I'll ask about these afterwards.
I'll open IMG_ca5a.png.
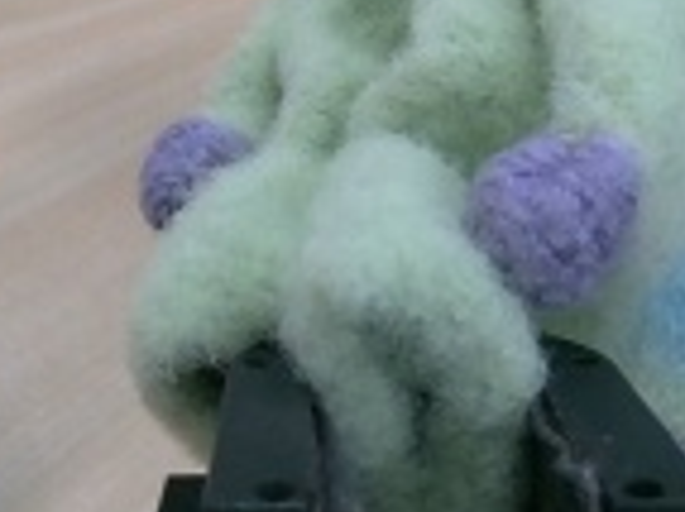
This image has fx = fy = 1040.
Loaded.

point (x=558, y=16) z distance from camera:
11 centimetres
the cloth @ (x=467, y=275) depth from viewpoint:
8 centimetres
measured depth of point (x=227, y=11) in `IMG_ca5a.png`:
33 centimetres
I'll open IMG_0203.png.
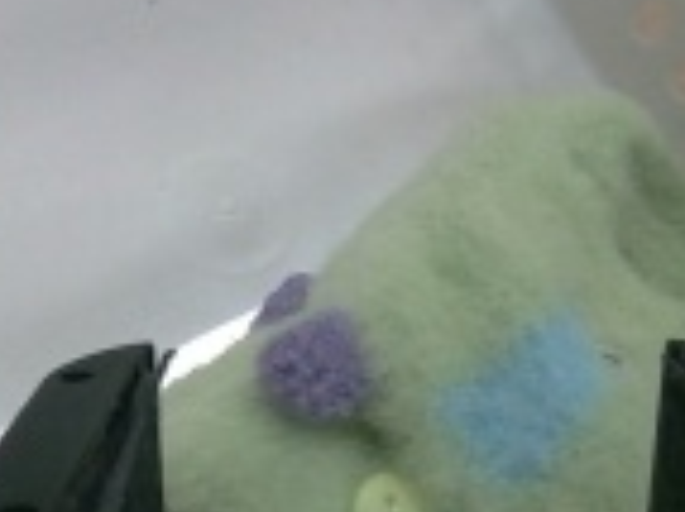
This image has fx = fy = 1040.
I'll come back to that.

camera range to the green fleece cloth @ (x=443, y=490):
14 centimetres
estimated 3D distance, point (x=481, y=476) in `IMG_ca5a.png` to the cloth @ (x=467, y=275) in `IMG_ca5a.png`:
2 centimetres
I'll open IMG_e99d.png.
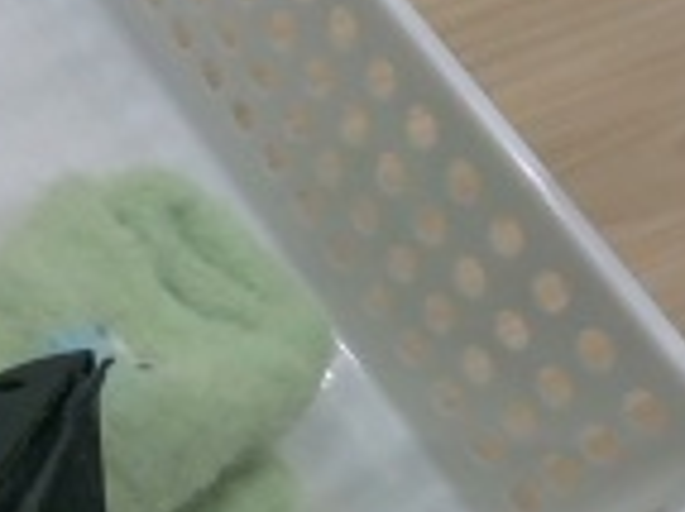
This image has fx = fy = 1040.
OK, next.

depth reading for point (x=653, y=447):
20 centimetres
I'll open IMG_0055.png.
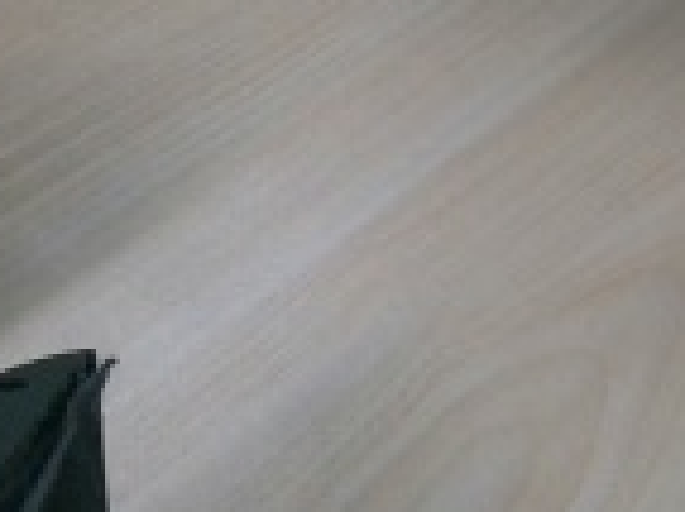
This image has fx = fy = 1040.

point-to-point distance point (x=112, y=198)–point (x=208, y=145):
2 centimetres
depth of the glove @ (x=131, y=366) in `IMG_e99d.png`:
20 centimetres
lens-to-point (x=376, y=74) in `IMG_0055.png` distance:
22 centimetres
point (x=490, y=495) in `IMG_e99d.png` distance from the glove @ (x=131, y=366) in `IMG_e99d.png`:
10 centimetres
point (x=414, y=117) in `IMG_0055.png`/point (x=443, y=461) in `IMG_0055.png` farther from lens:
Point (x=414, y=117) in `IMG_0055.png`
